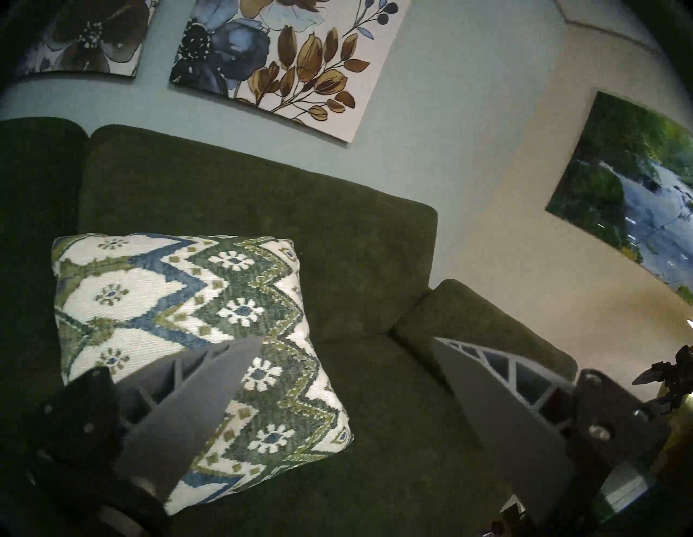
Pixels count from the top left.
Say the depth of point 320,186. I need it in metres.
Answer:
approximately 0.645 metres
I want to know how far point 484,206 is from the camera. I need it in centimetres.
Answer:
approximately 165.9 centimetres
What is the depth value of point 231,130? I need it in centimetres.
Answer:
approximately 74.9 centimetres
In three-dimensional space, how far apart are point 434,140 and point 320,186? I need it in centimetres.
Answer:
approximately 79.1 centimetres
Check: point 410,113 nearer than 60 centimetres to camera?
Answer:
no
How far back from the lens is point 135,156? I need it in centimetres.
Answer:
approximately 40.4 centimetres
